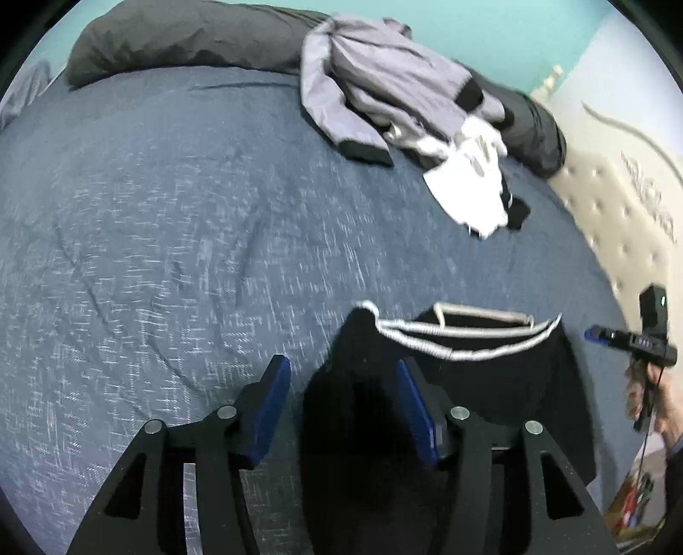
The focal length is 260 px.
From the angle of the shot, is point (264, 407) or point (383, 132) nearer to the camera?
point (264, 407)

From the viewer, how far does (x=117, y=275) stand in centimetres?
14.9

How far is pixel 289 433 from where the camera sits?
0.500 feet

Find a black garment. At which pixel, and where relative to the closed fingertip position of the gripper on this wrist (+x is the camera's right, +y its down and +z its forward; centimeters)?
(491, 384), offset (14.8, 5.8, 8.8)

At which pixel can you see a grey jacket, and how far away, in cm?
[366,76], 36.3 cm

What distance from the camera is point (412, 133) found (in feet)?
1.251

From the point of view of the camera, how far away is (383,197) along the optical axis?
32.2cm

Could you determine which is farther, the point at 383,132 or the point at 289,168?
the point at 383,132

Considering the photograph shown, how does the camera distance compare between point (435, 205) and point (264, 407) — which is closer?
point (264, 407)

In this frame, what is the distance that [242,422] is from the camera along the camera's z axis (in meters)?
0.069

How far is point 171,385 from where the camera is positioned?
0.135m

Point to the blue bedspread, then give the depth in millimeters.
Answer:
[150, 222], 181 millimeters

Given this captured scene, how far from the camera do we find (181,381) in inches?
5.49

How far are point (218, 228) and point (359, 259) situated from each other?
0.439 feet

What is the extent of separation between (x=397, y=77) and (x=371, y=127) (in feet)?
0.382

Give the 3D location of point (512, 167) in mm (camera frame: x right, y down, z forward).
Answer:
(589, -430, 698)

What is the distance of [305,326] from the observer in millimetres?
195

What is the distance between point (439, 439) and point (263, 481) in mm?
130

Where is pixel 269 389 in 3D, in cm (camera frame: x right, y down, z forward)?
(-2.6, 3.4, 8.5)

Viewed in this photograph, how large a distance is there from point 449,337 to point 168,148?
1.226 ft
